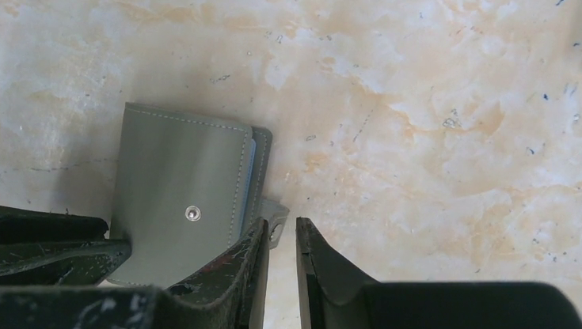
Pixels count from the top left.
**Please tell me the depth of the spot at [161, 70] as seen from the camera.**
19.4 cm

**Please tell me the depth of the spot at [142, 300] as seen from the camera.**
3.2 cm

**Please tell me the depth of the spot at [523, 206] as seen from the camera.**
22.0 cm

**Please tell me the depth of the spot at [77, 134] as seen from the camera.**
19.5 cm

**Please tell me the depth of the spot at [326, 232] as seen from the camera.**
21.3 cm

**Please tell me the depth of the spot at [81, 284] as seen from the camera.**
16.5 cm

